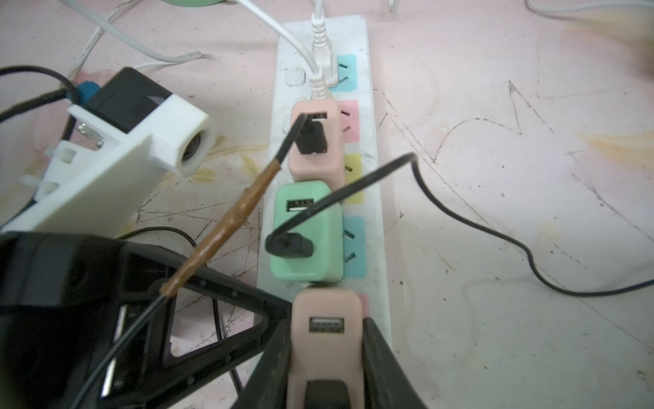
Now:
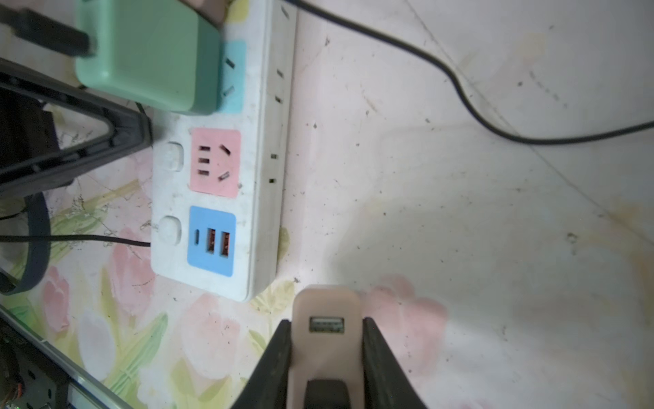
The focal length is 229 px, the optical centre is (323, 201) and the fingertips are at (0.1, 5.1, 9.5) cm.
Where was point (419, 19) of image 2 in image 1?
[468, 205]
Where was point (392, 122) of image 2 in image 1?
[469, 279]
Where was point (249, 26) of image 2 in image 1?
[365, 207]
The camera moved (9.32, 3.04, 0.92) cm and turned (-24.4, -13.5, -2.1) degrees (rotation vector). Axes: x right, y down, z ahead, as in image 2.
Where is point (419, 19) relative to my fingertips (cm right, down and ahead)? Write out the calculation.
Same point in image 1: (468, 205)
Lens distortion: small
Without the rotation = (468, 205) rotated by (24.4, 13.5, 2.1) degrees = (582, 99)
Disparity in x = 582 - 419 = 163 px
Pixels from centre = 582 - 323 = 259 px
Depth = (focal length × move right - pixels from centre × move ahead) / disparity = (229 × 9.32 - 259 × 0.92) / 163 = (2134.28 - 238.28) / 163 = 1896 / 163 = 11.6 cm
Right of the camera ≈ 4.9 cm
Down from the camera ≈ -8.6 cm
From the fingertips = (right, down, depth) - fingertips = (4.9, -8.6, 11.6) - (0.1, 5.1, 9.5) = (4.8, -13.7, 2.1) cm
Between the fingers? no
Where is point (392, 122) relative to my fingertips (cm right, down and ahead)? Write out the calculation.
Same point in image 1: (469, 279)
Lens distortion: small
Without the rotation = (469, 279) rotated by (24.4, 13.5, 2.1) degrees = (545, 190)
Disparity in x = 545 - 392 = 153 px
Pixels from centre = 545 - 323 = 222 px
Depth = (focal length × move right - pixels from centre × move ahead) / disparity = (229 × 9.32 - 222 × 0.92) / 153 = (2134.28 - 204.24) / 153 = 1930.04 / 153 = 12.6 cm
Right of the camera ≈ 3.8 cm
Down from the camera ≈ -4.1 cm
From the fingertips = (right, down, depth) - fingertips = (3.8, -4.1, 12.6) - (0.1, 5.1, 9.5) = (3.7, -9.2, 3.1) cm
Between the fingers? no
